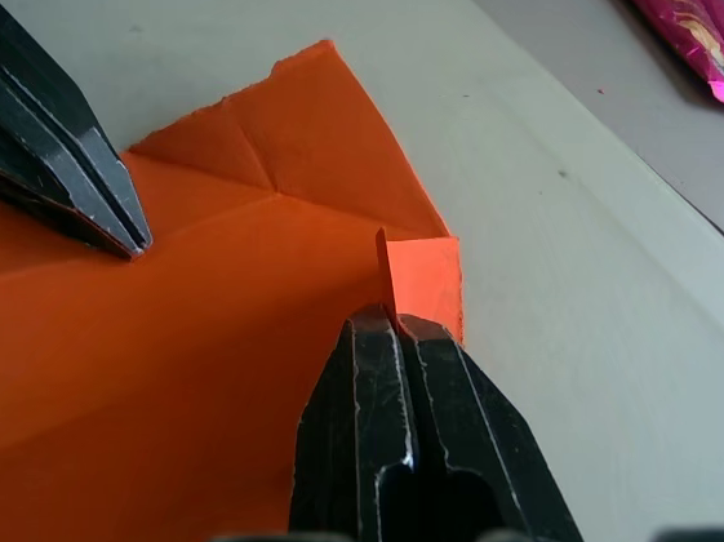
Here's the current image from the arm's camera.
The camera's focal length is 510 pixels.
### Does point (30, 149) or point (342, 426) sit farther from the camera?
point (30, 149)

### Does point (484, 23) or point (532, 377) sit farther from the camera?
point (484, 23)

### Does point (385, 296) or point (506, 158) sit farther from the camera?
point (506, 158)

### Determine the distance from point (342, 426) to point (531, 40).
23.5 cm

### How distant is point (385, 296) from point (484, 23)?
19.1 cm

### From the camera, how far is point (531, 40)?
24.0 cm

